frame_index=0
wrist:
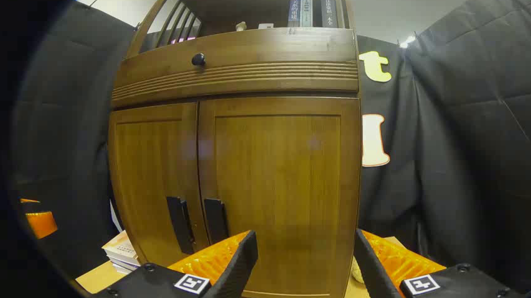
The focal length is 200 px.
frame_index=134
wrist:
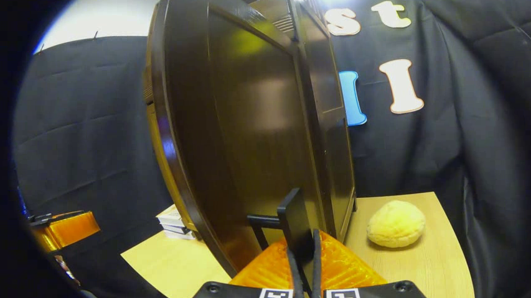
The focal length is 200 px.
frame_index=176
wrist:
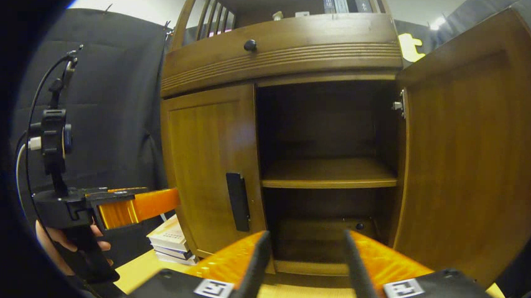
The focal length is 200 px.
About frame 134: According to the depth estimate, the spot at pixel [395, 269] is 0.327 m from the camera.
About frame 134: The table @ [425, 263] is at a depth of 0.295 m.
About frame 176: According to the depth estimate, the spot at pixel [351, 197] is 0.653 m from the camera.
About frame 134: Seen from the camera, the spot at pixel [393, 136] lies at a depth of 0.806 m.
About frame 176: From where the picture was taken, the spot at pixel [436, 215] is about 0.162 m away.
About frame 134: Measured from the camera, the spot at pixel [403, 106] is 0.755 m away.
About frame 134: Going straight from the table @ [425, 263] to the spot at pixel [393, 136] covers 0.693 m.
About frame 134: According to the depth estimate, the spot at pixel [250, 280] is 0.078 m from the camera.
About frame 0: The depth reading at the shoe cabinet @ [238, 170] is 0.325 m.
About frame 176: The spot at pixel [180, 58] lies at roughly 0.428 m from the camera.
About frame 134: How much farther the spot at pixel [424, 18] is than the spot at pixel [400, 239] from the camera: 0.187 m.
